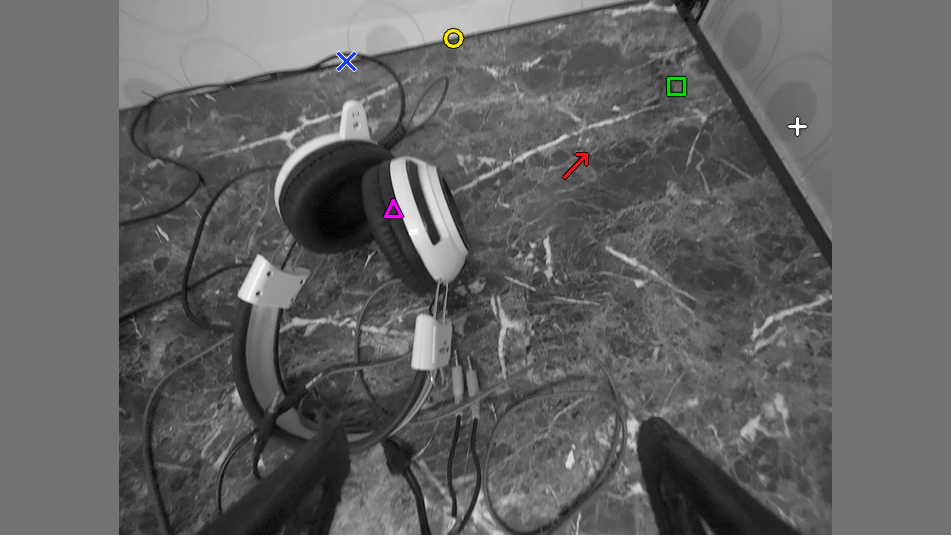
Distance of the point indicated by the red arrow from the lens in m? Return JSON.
{"estimate_m": 0.304}
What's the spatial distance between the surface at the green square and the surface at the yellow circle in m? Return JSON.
{"estimate_m": 0.290}
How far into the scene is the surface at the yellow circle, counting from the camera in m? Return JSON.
{"estimate_m": 0.411}
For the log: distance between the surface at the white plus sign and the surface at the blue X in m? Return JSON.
{"estimate_m": 0.541}
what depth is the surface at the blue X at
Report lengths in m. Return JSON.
{"estimate_m": 0.406}
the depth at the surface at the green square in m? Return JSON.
{"estimate_m": 0.316}
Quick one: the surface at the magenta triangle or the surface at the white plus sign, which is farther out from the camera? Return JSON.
{"estimate": "surface at the white plus sign"}
